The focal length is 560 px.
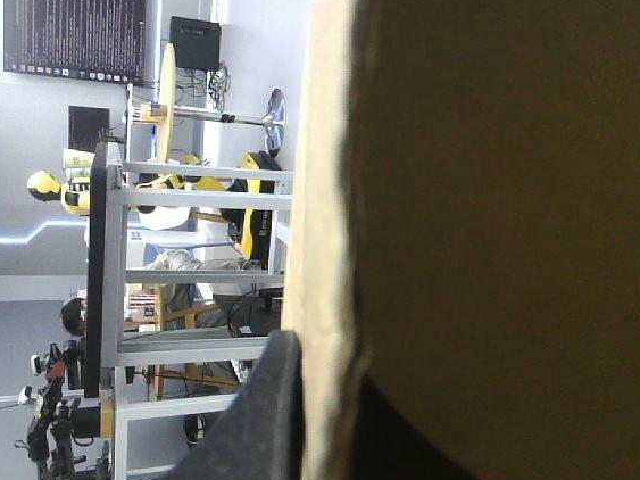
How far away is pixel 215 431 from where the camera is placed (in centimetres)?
7.9

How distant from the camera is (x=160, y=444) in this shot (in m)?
3.143

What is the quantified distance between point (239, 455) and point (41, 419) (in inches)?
106.10

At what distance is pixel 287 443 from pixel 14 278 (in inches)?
223.60

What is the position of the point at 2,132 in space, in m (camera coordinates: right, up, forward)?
(-2.770, 0.941, 4.840)

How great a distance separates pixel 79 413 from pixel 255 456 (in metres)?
2.693

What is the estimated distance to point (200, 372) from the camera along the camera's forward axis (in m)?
4.442

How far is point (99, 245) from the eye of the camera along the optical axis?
7.158 ft

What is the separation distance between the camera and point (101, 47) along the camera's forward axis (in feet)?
16.269

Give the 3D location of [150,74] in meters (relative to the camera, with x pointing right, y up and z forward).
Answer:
(-1.565, 1.532, 5.120)

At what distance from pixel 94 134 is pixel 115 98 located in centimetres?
44.3

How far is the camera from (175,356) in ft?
7.968

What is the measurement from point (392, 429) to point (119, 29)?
5.567m

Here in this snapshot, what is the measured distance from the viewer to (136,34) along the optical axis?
5.028 m

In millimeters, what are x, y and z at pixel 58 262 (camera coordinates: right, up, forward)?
(-2441, -206, 5213)

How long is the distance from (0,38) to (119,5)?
103.6cm

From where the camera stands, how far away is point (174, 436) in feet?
10.540

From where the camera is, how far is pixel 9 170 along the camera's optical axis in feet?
16.115
